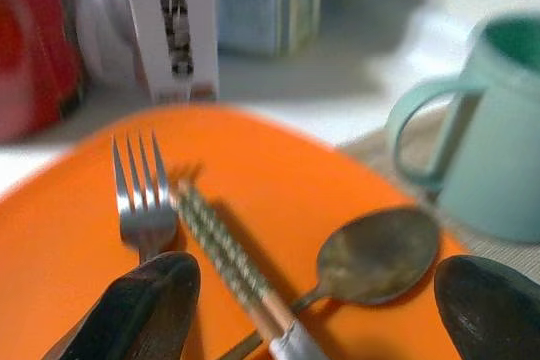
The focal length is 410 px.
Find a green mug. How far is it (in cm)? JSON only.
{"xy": [514, 170], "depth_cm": 16.8}
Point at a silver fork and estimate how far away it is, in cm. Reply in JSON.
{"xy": [147, 215], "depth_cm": 19.2}
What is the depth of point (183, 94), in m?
0.258
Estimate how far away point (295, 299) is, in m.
0.174
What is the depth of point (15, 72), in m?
0.208
